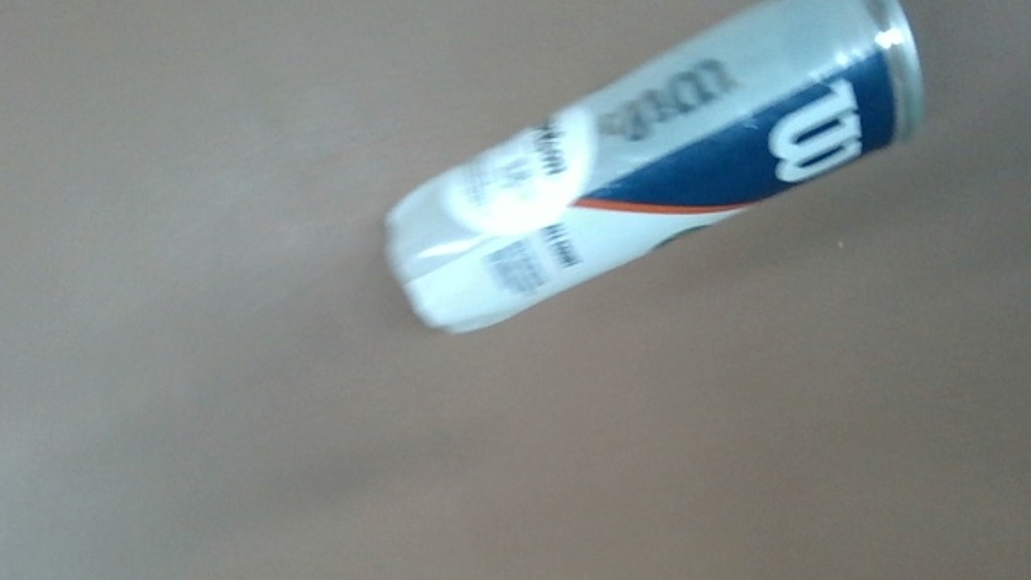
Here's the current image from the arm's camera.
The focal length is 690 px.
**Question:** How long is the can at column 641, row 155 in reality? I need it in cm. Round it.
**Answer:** 22cm

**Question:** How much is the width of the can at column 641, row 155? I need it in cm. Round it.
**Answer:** 7cm

